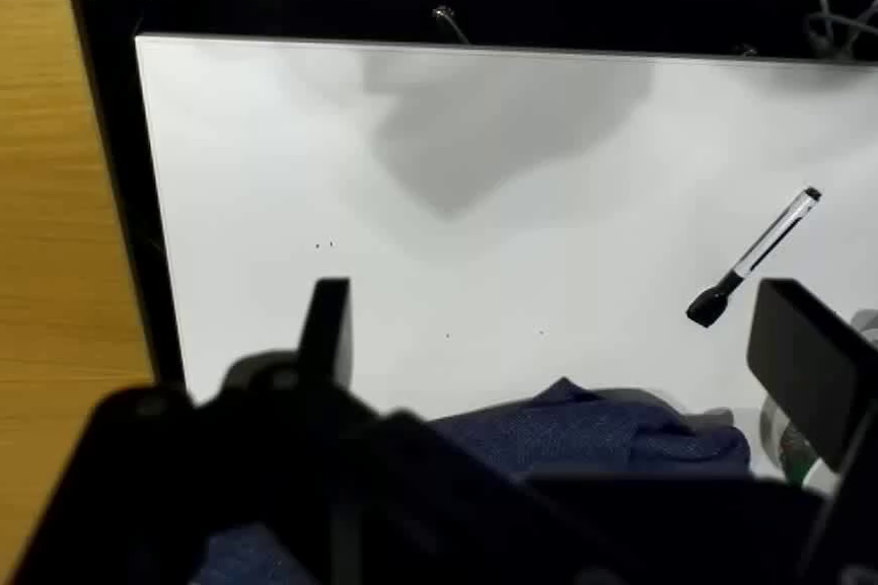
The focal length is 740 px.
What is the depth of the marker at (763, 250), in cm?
49.6
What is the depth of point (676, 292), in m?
0.538
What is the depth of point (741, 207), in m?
0.505
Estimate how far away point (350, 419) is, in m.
0.101
